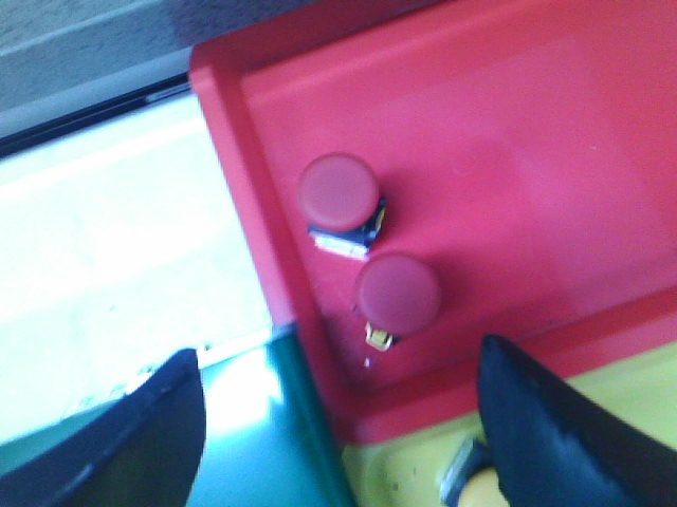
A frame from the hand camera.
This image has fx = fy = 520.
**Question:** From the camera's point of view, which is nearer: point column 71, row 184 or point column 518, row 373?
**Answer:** Point column 518, row 373, by the look of it.

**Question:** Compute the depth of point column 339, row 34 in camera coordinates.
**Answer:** 0.325 metres.

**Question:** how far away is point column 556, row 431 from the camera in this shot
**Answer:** Looks like 0.079 metres.

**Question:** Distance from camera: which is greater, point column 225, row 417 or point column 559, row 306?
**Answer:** Point column 559, row 306 is more distant.

